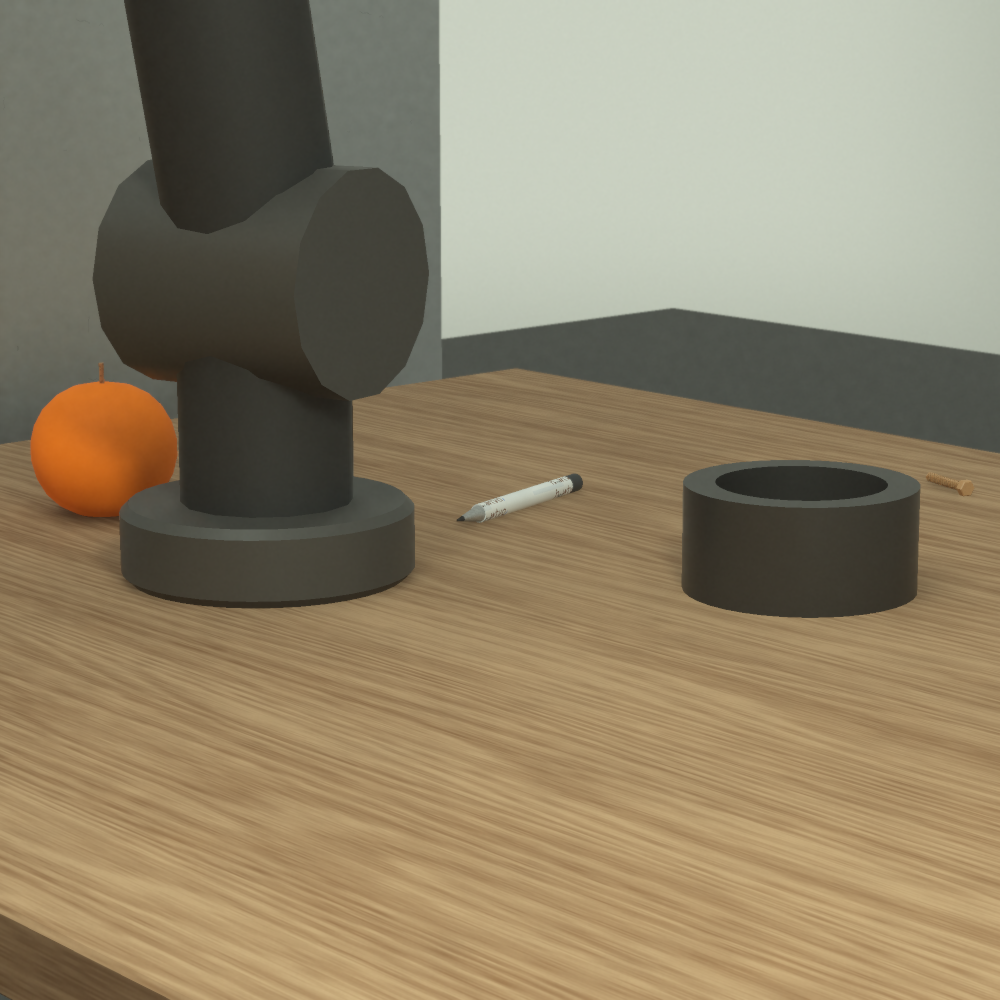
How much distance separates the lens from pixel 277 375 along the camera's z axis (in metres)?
1.148

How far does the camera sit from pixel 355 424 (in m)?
1.582

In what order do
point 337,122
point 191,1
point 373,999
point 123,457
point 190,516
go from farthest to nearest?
point 337,122
point 123,457
point 190,516
point 191,1
point 373,999

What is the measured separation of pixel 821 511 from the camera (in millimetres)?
1125

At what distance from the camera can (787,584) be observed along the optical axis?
1.133 meters

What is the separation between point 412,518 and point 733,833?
0.368 meters

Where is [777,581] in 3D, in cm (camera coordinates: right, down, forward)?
(11.8, 3.5, 113.4)

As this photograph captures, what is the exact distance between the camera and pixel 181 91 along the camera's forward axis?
1.116 metres

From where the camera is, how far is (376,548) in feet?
3.831

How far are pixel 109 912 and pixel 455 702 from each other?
9.53 inches

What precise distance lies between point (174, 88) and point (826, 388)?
5.329 m

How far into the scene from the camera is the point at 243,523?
1.157 m

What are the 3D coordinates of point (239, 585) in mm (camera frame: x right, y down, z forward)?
(-112, 37, 1147)

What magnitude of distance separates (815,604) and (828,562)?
19mm

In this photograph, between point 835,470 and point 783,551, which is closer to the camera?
point 783,551

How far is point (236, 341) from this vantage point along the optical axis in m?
1.141

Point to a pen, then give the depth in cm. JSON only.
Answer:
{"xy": [523, 499], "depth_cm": 134.2}

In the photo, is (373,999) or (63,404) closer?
(373,999)
